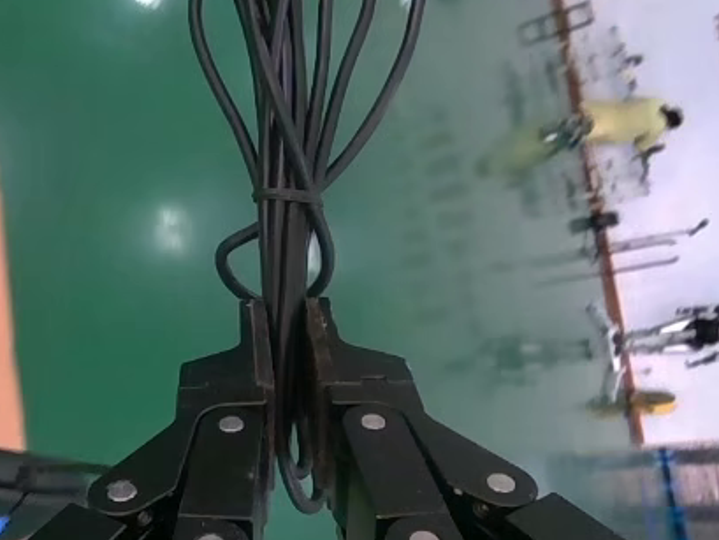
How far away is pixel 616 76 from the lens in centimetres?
431.0

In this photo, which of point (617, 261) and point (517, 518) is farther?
point (617, 261)

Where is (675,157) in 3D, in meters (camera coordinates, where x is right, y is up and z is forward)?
(1.553, 0.554, 4.165)

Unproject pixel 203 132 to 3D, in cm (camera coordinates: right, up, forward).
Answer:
(-16.0, 13.8, 77.0)

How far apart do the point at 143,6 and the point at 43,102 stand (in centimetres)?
19.3

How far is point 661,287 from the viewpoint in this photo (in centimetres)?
410.7

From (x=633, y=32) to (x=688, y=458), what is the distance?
2192 mm

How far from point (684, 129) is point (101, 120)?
13.146 feet

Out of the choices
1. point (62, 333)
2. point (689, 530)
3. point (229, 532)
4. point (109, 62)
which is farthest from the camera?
point (689, 530)

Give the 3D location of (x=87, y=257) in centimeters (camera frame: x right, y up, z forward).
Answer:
(-21.9, 1.0, 59.1)

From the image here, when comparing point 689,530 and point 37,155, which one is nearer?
point 37,155

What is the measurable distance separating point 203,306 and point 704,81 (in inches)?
158.54

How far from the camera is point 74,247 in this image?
58.2 centimetres

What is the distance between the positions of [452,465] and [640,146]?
4411 mm

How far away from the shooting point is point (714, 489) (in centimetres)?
400.5

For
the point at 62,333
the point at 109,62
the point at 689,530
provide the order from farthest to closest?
the point at 689,530
the point at 109,62
the point at 62,333

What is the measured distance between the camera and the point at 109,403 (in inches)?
22.85

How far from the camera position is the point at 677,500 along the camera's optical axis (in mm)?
4049

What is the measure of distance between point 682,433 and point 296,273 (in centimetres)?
427.4

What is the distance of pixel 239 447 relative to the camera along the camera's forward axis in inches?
4.20

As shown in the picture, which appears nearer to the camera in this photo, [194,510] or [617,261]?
[194,510]

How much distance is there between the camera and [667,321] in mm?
4090

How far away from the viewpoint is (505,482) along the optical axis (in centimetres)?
10.4
